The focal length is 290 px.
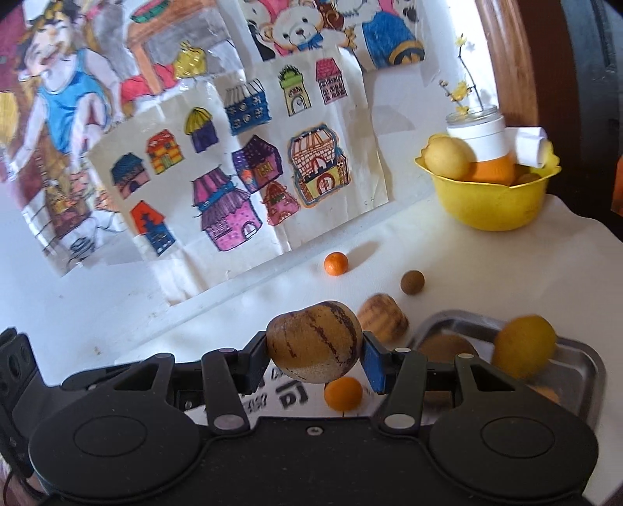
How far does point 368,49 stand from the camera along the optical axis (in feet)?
1.031

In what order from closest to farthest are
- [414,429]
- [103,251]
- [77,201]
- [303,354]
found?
1. [414,429]
2. [303,354]
3. [77,201]
4. [103,251]

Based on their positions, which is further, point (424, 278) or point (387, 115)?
point (387, 115)

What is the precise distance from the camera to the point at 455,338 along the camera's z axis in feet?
0.709

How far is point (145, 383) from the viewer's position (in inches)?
2.89

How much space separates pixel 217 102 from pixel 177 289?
10.00 inches

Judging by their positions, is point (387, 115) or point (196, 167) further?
point (387, 115)

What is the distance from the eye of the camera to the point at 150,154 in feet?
0.949

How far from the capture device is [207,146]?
0.314 meters

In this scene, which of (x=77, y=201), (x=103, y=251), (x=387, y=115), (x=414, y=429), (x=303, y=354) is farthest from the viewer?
(x=387, y=115)

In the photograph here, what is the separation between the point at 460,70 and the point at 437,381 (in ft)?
1.544

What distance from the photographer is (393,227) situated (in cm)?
43.8

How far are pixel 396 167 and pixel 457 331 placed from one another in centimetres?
27.7

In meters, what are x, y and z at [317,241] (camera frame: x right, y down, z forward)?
(0.004, -0.041, 0.438)

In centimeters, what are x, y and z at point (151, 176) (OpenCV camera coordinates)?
(-20.0, -11.3, 30.5)

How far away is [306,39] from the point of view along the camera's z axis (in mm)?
287

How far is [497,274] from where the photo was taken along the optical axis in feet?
0.981

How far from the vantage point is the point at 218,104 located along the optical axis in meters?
0.291

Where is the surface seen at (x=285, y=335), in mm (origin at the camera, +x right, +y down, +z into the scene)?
(-13, 29, 125)

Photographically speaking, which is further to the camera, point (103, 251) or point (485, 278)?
point (103, 251)

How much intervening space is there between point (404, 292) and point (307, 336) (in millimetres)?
239

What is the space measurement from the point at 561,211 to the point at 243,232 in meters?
0.483

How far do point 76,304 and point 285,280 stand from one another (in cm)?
34.5
